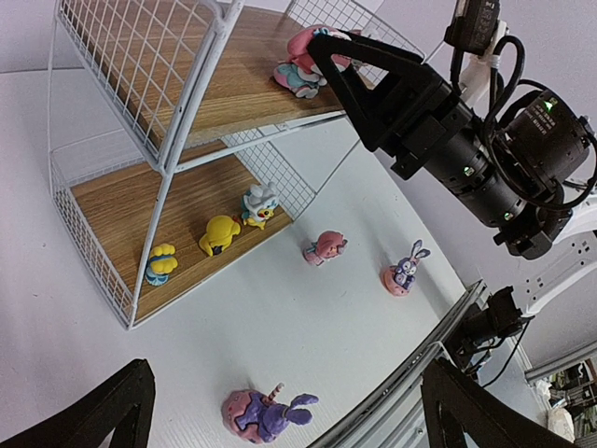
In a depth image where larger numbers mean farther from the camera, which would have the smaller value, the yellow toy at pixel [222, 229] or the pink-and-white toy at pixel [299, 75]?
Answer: the pink-and-white toy
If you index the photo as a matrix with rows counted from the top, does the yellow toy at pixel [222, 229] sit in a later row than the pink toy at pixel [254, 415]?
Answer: no
